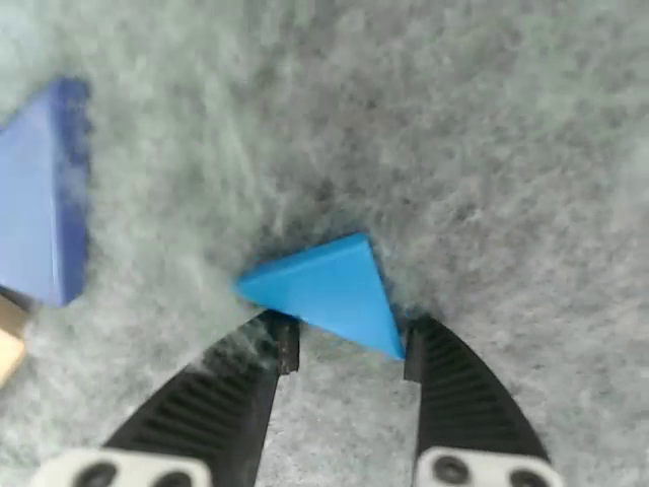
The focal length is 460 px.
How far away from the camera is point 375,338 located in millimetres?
117

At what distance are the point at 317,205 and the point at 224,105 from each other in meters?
0.030

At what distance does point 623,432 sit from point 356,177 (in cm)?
10.3

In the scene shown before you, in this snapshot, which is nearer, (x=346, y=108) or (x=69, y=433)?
(x=346, y=108)

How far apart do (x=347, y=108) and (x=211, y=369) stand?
0.063 meters

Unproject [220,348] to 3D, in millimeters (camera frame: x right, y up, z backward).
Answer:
(-22, -25, -104)

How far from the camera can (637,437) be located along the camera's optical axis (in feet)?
0.413

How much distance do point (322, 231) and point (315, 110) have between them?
2.9cm

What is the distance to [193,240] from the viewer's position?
11.6 cm

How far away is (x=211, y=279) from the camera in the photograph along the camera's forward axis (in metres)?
0.120

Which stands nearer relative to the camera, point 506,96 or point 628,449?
point 506,96

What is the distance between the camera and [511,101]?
9.4 cm

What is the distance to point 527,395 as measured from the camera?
0.407 feet

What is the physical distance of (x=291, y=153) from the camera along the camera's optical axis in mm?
104

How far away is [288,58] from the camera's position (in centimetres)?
9.5

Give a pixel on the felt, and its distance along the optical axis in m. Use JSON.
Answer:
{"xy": [507, 151], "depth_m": 0.098}

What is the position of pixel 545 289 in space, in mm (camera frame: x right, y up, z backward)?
(54, -12, -111)

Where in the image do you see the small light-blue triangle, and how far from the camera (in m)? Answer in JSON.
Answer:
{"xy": [331, 290], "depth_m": 0.113}
